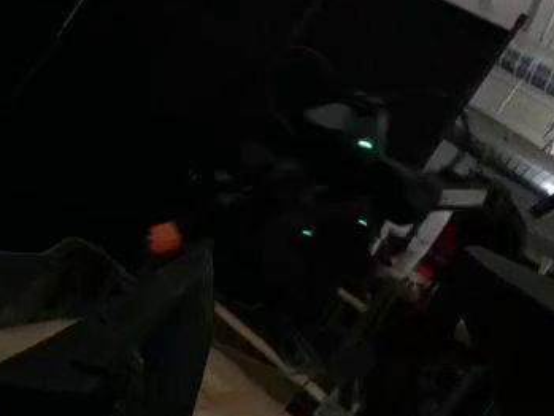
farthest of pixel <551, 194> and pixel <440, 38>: pixel <551, 194>
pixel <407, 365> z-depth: 0.73 m
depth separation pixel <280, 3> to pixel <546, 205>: 2.37 m
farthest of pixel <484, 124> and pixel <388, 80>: pixel <484, 124>
